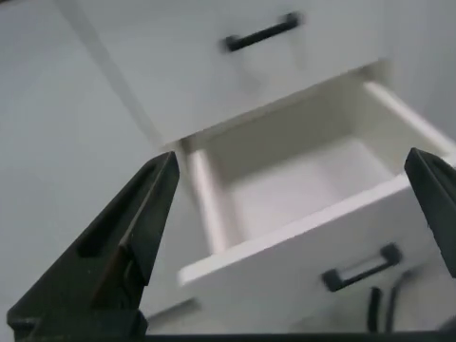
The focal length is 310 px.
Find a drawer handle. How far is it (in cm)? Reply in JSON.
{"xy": [235, 43], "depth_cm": 36.2}
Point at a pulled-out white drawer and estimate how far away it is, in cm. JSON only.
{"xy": [295, 176], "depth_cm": 57.5}
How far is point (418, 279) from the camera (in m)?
0.54
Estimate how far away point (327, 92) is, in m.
0.68
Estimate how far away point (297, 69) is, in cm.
43.3
